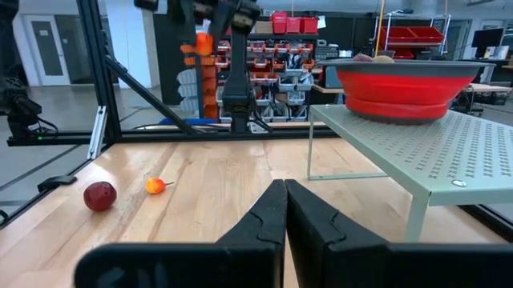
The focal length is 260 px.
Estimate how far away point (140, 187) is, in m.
0.499
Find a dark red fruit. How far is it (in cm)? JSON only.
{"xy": [100, 195], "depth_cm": 40.8}
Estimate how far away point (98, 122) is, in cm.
67.6
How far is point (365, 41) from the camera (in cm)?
506.9
